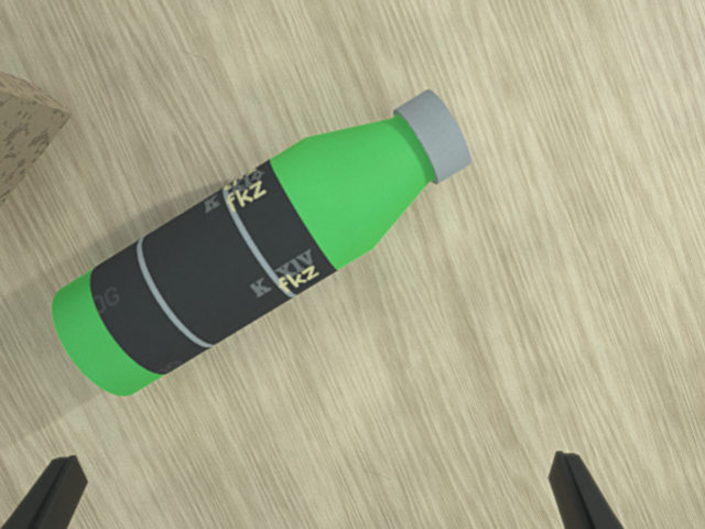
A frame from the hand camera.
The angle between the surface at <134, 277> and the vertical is 60°.
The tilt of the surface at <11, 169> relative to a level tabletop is 90°.
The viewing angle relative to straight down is 7°.
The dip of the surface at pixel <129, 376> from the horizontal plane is 43°.
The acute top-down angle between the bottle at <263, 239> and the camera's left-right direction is 31°.
